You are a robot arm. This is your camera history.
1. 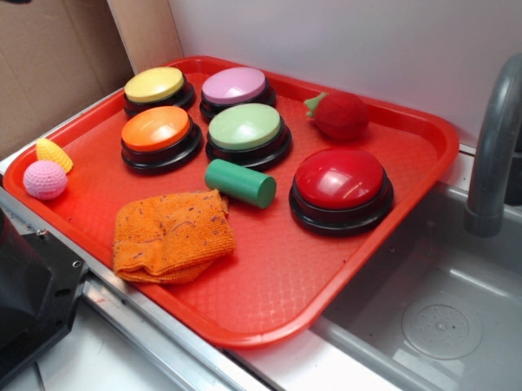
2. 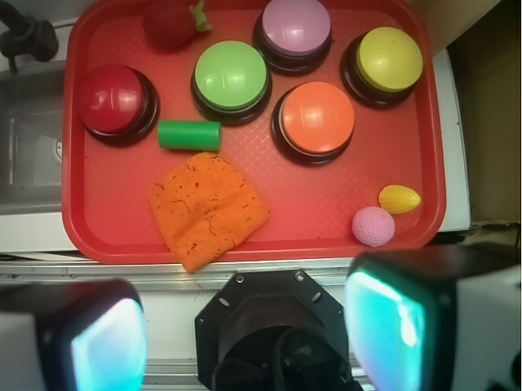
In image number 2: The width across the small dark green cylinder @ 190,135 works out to 2.9cm.
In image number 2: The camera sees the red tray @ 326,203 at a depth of 29.2cm.
